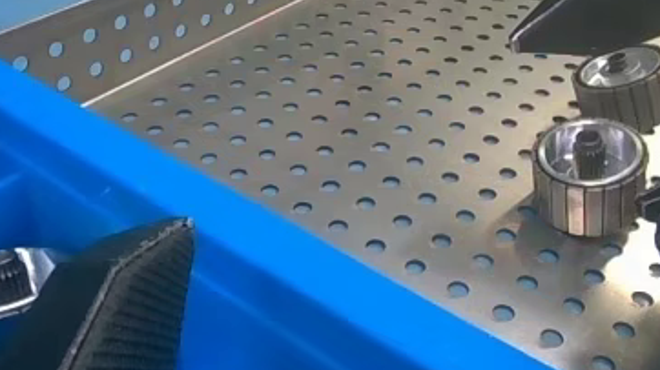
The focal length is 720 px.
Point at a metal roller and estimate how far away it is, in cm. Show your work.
Pixel: (589, 161)
Edges: (589, 119), (589, 236)
Size in pixels = 236 - 119 = 117 px
Physical size ≈ 3.9 cm
Depth = focal length × physical size / size in pixels = 720 × 3.9 / 117 = 24.0 cm
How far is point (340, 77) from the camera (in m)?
0.313
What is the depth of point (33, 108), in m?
0.176
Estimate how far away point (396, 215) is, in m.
0.240
